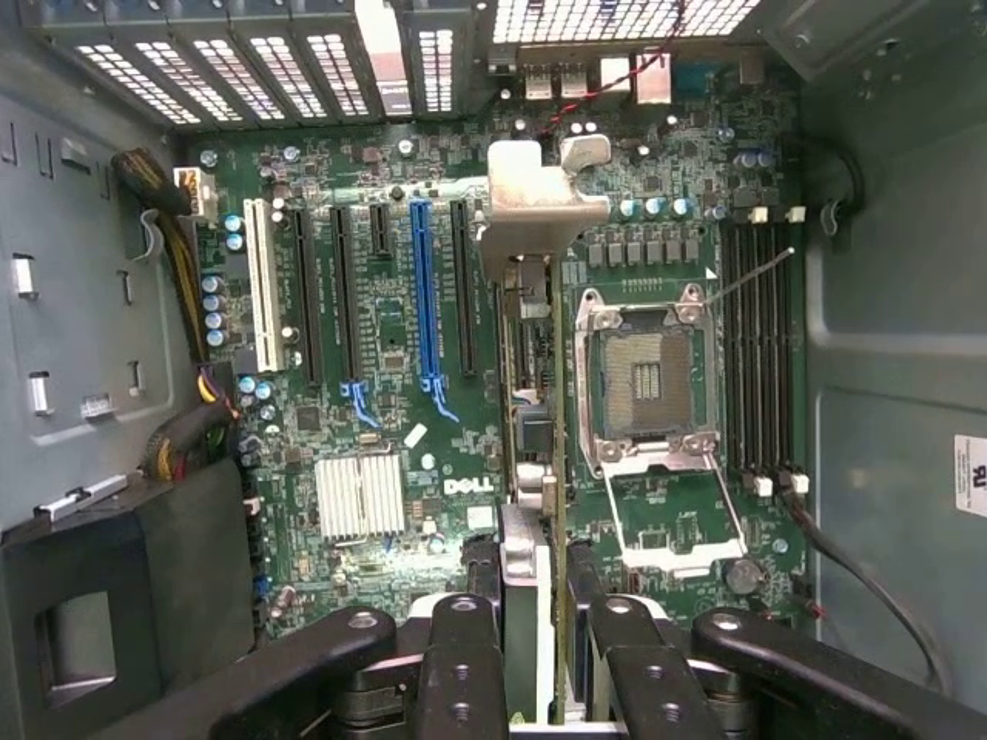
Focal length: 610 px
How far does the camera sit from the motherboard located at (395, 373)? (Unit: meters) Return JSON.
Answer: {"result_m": 0.321}
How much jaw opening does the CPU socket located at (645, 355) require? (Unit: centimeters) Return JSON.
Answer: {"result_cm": 7.7}
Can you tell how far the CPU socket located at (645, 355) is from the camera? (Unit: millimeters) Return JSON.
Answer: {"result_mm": 327}
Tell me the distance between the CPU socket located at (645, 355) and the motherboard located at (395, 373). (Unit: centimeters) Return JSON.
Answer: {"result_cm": 13.4}
